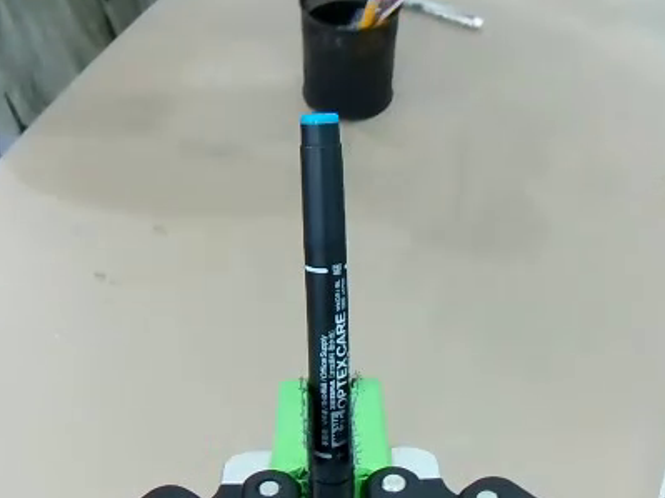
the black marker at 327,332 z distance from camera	0.122 m
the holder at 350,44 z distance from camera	0.439 m
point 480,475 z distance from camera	0.350 m
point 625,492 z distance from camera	0.340 m
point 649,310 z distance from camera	0.410 m
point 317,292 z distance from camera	0.122 m
